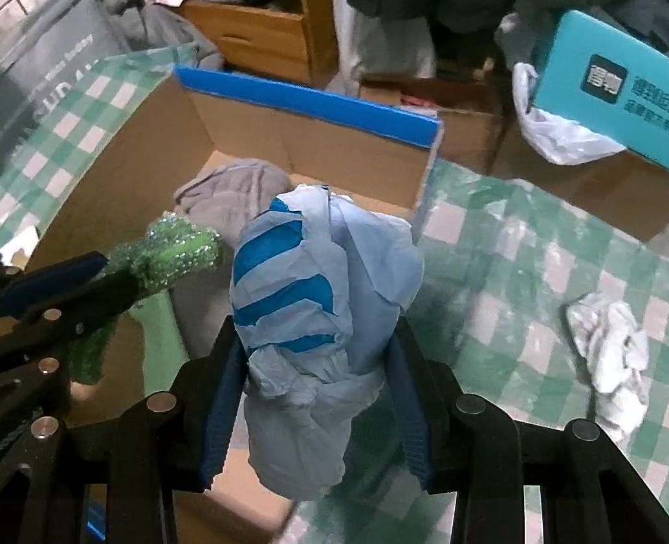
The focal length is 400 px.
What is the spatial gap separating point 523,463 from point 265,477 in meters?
0.078

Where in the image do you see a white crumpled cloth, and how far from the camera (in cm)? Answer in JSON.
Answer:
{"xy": [614, 361], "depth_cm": 23.5}

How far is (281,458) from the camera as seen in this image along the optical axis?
0.107 metres

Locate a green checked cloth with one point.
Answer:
[656,393]

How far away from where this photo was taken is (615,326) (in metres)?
0.246

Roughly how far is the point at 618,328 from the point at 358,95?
66.6cm

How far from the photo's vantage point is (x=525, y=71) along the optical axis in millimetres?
414

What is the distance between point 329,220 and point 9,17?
2.300ft

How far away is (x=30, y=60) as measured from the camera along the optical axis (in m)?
0.377

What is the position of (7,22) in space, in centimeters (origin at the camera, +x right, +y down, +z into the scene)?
(-52.4, -38.1, 37.9)

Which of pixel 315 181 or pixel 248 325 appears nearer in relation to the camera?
pixel 248 325

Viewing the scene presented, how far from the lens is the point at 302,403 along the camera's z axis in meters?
0.102

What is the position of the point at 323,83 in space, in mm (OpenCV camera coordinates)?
(-23, -431, 845)

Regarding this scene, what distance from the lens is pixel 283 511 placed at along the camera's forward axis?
0.816 feet

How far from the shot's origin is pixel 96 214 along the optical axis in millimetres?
265

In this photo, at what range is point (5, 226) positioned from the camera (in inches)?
14.46

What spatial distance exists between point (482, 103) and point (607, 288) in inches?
18.81

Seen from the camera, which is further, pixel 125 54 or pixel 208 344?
pixel 125 54

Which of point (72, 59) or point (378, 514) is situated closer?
point (378, 514)
